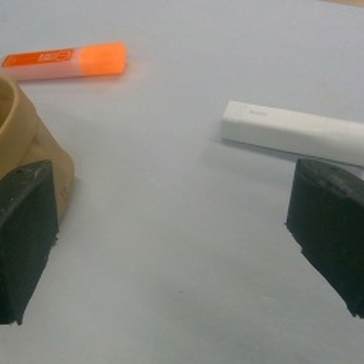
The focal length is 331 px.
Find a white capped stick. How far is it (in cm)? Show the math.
Location: (301, 132)
Edge pixels: (296, 157), (304, 113)
Apparent size = sqrt((304 - 296)^2 + (157 - 113)^2) = 45 px
Real size: about 2.6 cm
Distance = focal length * real size / apparent size = 331 * 2.6 / 45 = 19.1 cm
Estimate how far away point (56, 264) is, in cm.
18.1
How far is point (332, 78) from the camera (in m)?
0.246
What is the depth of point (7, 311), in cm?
7.0
